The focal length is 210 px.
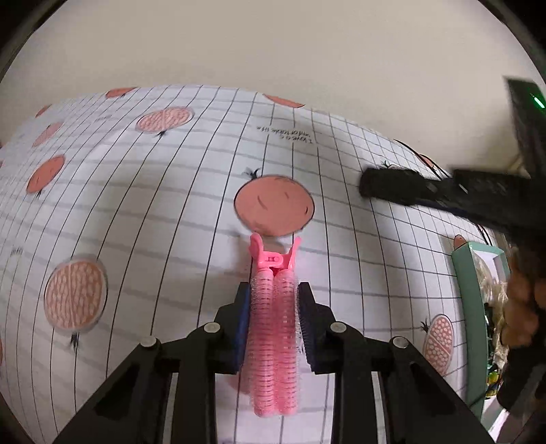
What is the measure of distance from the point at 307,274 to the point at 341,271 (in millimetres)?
30

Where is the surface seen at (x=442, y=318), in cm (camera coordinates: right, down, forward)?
(18.1, 8.9, 15.5)

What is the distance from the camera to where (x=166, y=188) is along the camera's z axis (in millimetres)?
159

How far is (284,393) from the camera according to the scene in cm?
8.0

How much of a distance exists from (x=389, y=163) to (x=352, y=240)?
0.566 ft

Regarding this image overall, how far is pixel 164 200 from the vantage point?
0.153 metres

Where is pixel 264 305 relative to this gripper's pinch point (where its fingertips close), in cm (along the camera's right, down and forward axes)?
(-0.3, 0.1, -2.7)

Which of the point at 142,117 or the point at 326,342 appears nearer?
the point at 326,342

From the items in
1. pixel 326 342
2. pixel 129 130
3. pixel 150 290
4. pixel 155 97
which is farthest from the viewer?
pixel 155 97

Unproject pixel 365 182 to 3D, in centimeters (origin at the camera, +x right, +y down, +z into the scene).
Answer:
(8.8, -4.9, 17.8)

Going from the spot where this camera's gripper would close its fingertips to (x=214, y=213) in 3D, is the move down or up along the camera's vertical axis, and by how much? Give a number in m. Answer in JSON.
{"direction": "up", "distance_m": 0.052}

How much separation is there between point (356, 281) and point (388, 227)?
80 mm

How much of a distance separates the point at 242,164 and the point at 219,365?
0.170m

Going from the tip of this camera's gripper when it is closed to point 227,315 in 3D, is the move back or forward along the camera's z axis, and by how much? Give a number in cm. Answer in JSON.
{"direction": "back", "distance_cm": 4.6}

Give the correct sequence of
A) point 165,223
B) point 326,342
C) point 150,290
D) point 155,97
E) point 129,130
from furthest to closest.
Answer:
point 155,97, point 129,130, point 165,223, point 150,290, point 326,342

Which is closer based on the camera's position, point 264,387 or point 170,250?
point 264,387

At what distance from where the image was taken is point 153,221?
14.2cm

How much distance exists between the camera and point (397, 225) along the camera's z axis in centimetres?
19.9

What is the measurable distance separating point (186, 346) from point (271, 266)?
0.219ft

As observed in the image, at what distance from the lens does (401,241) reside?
0.190 metres

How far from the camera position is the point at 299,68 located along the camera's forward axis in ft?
0.849

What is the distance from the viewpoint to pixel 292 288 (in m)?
0.112

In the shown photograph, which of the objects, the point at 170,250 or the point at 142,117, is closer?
the point at 170,250

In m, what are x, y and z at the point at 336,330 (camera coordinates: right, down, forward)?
(0.025, 0.037, 0.072)

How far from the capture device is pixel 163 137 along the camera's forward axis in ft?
0.618

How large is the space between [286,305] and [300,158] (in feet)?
0.529

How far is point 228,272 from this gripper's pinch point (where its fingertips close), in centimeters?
3.2
